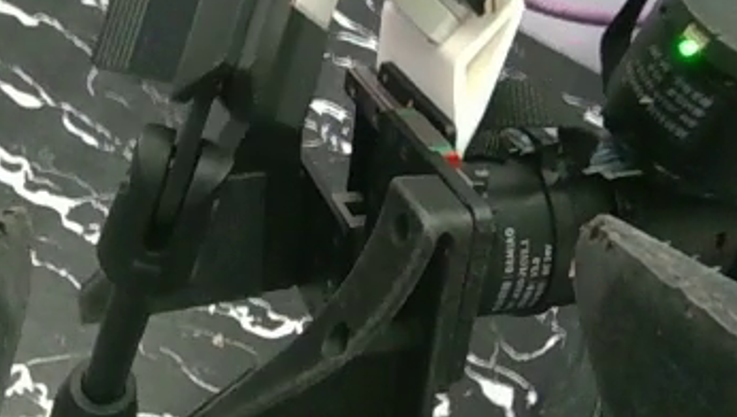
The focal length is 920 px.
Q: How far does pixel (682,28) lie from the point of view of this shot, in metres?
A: Somewhere near 0.24 m.
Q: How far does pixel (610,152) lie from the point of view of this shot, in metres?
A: Somewhere near 0.29 m.
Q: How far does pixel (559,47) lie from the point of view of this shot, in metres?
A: Somewhere near 0.76 m.
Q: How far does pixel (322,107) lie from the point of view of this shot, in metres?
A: Somewhere near 0.61 m.
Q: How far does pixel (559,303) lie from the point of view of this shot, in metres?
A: Somewhere near 0.30 m.
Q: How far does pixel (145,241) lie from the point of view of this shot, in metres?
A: Somewhere near 0.22 m.
